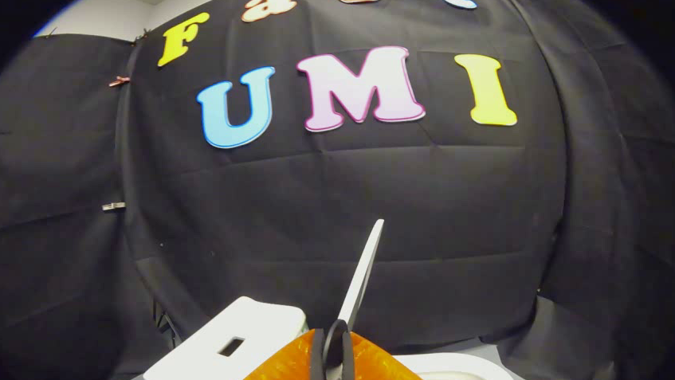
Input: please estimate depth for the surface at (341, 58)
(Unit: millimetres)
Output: ~784 millimetres
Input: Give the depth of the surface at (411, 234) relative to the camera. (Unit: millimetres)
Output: ~744 millimetres
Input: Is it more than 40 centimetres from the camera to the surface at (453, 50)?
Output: yes
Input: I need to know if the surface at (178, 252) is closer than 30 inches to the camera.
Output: no
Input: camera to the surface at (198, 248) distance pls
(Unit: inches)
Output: ~35.9 inches
